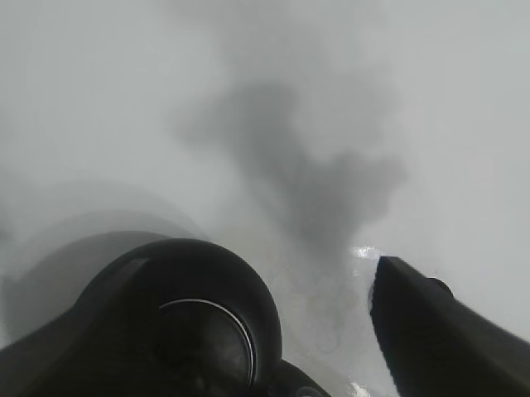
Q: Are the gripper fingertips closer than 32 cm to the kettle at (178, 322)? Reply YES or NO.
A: YES
